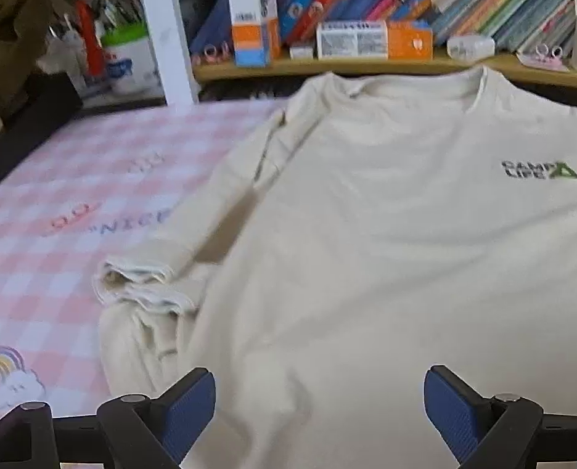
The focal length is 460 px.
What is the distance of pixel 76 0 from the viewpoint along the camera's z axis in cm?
54.5

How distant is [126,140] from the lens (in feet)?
1.698

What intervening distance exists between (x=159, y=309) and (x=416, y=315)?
0.518 ft

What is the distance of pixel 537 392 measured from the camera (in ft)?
0.659

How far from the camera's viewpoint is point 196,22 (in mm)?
606

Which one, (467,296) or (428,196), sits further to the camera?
(428,196)

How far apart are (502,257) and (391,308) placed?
0.090 metres

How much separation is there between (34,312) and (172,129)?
0.288 metres

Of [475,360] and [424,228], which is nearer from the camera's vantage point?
[475,360]

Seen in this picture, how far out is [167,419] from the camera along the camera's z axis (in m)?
0.098

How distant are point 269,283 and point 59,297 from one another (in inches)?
6.25

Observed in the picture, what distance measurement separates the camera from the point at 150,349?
258 millimetres

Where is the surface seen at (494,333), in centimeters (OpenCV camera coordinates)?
(11.6, 5.5, 23.6)

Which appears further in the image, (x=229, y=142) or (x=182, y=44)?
(x=182, y=44)

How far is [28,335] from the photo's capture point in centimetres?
28.1

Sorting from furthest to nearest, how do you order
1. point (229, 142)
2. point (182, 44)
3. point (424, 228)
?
point (182, 44)
point (229, 142)
point (424, 228)

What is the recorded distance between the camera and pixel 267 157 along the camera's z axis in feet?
1.382

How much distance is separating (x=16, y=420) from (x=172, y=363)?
0.173m

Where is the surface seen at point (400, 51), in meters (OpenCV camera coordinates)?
(0.135, -0.229, 0.528)

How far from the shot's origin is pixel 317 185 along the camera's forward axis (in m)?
0.376

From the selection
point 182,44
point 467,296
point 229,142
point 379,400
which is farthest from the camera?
point 182,44

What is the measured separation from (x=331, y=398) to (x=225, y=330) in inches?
3.10

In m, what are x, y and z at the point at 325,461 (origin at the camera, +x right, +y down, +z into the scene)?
(0.016, 0.103, 0.191)
